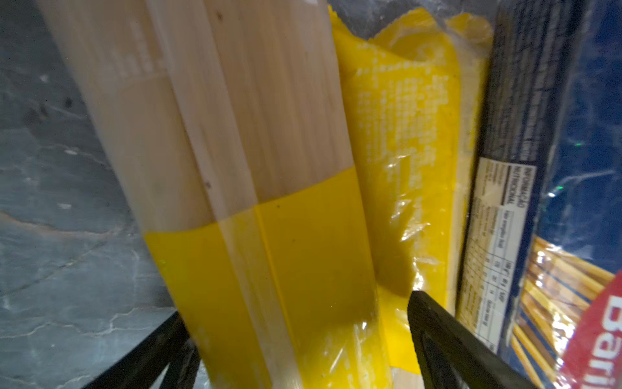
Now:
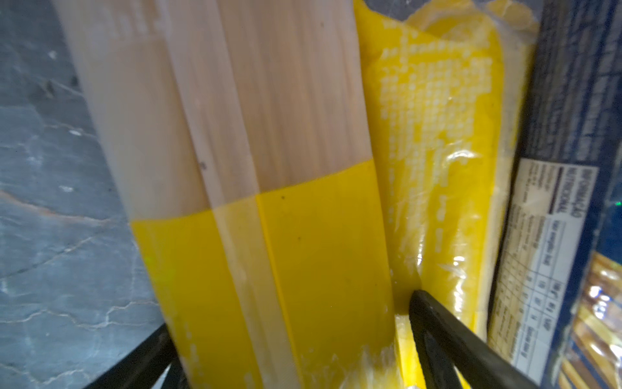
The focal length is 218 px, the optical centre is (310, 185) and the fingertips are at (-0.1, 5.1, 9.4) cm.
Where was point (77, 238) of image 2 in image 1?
[78, 252]
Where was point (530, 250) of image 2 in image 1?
[488, 236]
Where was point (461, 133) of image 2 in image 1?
[428, 140]
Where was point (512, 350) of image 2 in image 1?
[475, 320]
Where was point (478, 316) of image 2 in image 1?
[448, 294]
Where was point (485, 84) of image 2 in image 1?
[444, 97]
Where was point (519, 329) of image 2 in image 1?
[481, 303]
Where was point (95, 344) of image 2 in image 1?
[100, 350]
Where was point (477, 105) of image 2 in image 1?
[438, 115]
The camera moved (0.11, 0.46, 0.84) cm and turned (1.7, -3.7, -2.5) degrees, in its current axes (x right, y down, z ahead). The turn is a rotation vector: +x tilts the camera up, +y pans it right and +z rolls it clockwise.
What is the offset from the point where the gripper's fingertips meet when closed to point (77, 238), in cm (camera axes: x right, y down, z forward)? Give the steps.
Match in image 1: (78, 252)
Lens distortion: small
Corrected for the turn = (78, 252) rotated by (-1.7, 3.7, 2.5) degrees = (102, 245)
Shift in x = 102 - 77 = 25 px
Pixels from centre = 102 - 310 = -208 px
Depth = (focal length * move right - pixels from centre * move ahead) / shift = (218 * 0.11 - (-208) * 0.84) / 25 = (23.98 - (-174.72)) / 25 = 198.7 / 25 = 7.9 cm
Right of the camera = (x - centre x) * depth / focal length = (77 - 310) * 7.9 / 218 = -8.4 cm
Down from the camera = (y - centre y) * depth / focal length = (238 - 185) * 7.9 / 218 = 1.9 cm
Offset = (right, down, depth) - fingertips = (-8.4, 1.9, 7.9) - (-0.1, 5.1, 9.4) = (-8.3, -3.2, -1.5) cm
Would closing now pinch that exact spot? no
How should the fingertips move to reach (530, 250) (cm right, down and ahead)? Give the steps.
Match in image 1: (488, 236)
Lens distortion: small
Corrected for the turn = (488, 236) rotated by (-1.7, 3.7, 2.5) degrees = (512, 255)
Shift in x = 512 - 530 = -18 px
Pixels from centre = 512 - 310 = 202 px
Depth = (focal length * move right - pixels from centre * move ahead) / shift = (218 * 0.11 - 202 * 0.84) / (-18) = (23.98 - 169.68) / (-18) = -145.7 / (-18) = 8.1 cm
Right of the camera = (x - centre x) * depth / focal length = (530 - 310) * 8.1 / 218 = 8.2 cm
Down from the camera = (y - centre y) * depth / focal length = (250 - 185) * 8.1 / 218 = 2.4 cm
Offset = (right, down, depth) - fingertips = (8.2, 2.4, 8.1) - (-0.1, 5.1, 9.4) = (8.3, -2.7, -1.3) cm
Would closing now pinch that exact spot? no
